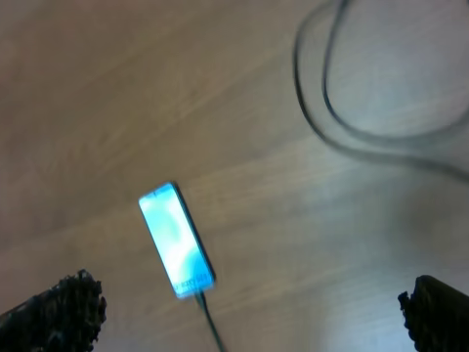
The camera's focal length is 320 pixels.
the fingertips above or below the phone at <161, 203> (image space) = below
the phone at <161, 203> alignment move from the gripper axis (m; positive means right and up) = (-0.150, -0.166)
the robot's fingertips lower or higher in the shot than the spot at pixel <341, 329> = higher
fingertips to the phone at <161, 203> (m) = 0.408
